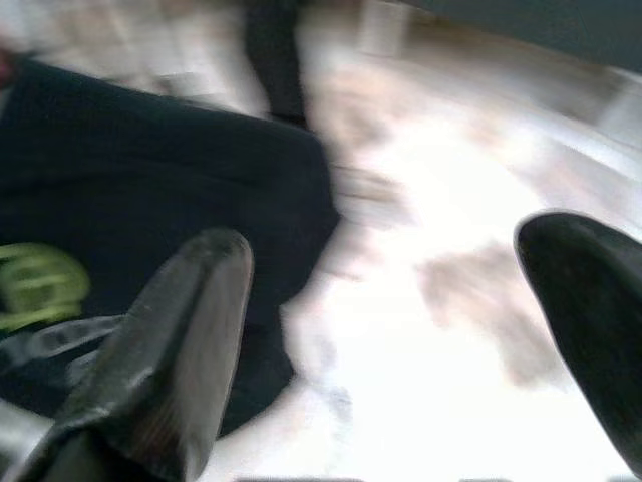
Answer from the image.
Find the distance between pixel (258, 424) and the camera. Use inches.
27.9 in
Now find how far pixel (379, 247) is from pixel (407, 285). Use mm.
110 mm
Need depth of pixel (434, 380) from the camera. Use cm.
76.2 cm
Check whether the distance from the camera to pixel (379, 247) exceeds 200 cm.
nope
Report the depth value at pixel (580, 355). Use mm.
79 mm
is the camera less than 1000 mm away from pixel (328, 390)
yep
